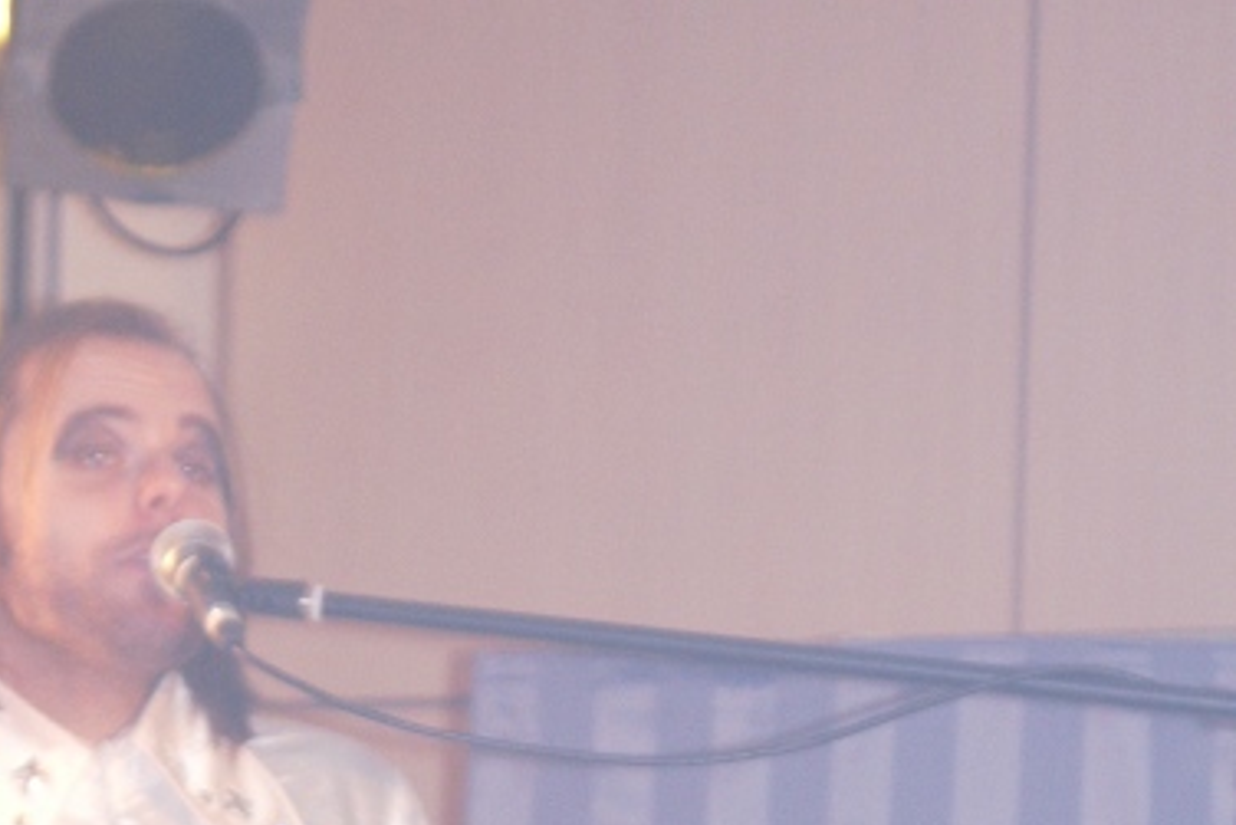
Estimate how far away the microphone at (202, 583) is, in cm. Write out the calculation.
Edges: (154, 539), (242, 641)
Real size across the view ≈ 7.9 cm
Apparent size = √((242 - 154)² + (641 - 539)²) = 135 px
Focal length ≈ 6990 px
Depth = focal length × real size / apparent size = 6990 × 7.9 / 135 = 409.0 cm
